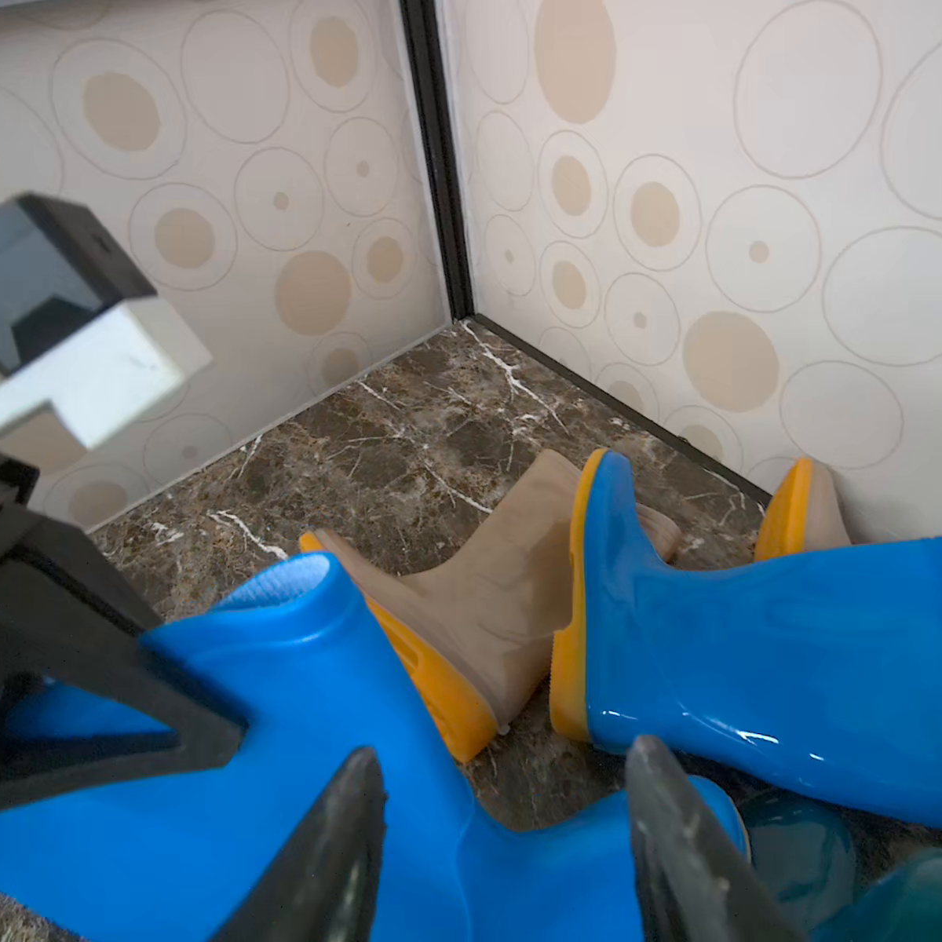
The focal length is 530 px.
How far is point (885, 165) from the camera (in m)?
0.368
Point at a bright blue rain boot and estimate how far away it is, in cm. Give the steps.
Pixel: (807, 669)
Edges: (777, 784), (833, 549)
Size in pixels = √((833 − 777)² + (784 − 549)²) = 242 px
True size ≈ 15.5 cm
Distance = focal length × true size ÷ size in pixels = 530 × 15.5 ÷ 242 = 33.9 cm
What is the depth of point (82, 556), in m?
0.153
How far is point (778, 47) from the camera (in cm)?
37.8
